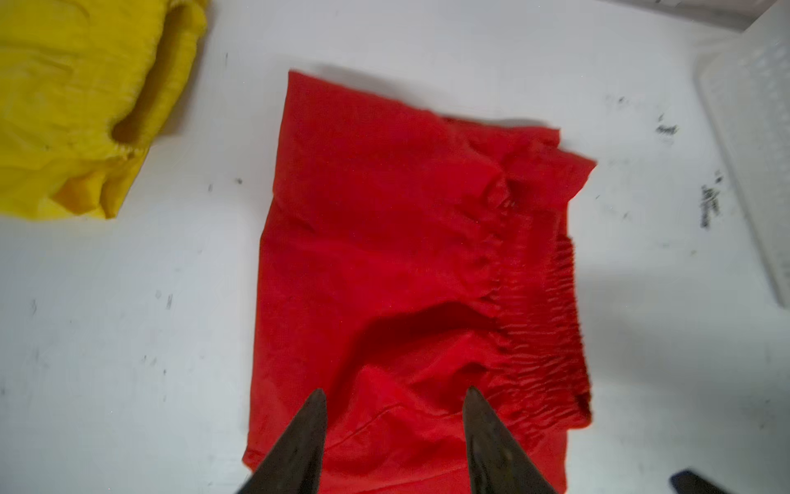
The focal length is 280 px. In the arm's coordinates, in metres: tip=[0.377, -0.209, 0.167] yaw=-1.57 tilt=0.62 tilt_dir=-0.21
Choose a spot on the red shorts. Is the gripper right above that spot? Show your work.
Red shorts: pixel (415, 278)
Spot straight below the gripper: (366, 332)
Error right in the picture ≈ 0.040 m
Error up in the picture ≈ 0.040 m
Picture right, in the arm's axes = (cos(yaw), sin(yaw)) = (cos(-1.57), sin(-1.57)) = (0.001, -1.000)
Picture up, in the arm's axes = (-sin(yaw), cos(yaw)) = (1.000, 0.001)
Move = error right · picture right + error up · picture up = 0.040 · (0.001, -1.000) + 0.040 · (1.000, 0.001) = (0.040, -0.040) m
New position = tip + move = (0.377, -0.209) + (0.040, -0.040) = (0.417, -0.249) m
Length of the move = √(0.040² + (-0.040)²) = 0.057 m
Lined up (within 0.02 m)? 0.057 ≥ 0.02, so no
